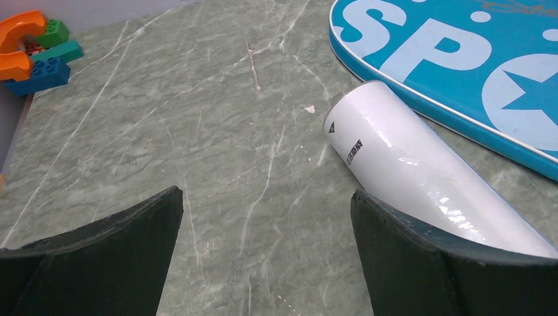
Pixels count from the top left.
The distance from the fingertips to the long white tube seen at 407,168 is 10cm.
